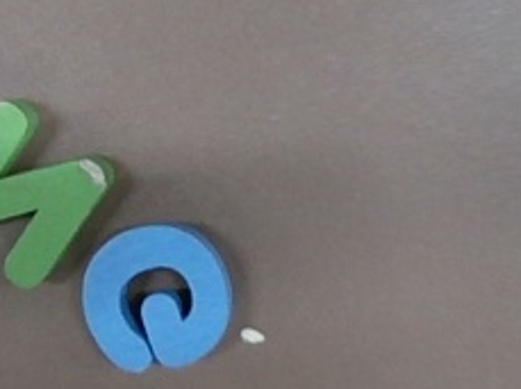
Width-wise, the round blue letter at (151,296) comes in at 0.032 meters.
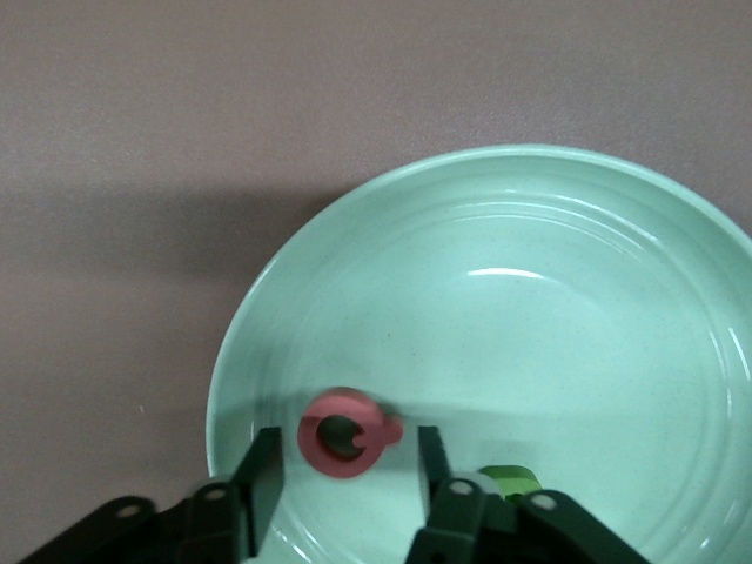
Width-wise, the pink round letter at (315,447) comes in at 0.031 meters.
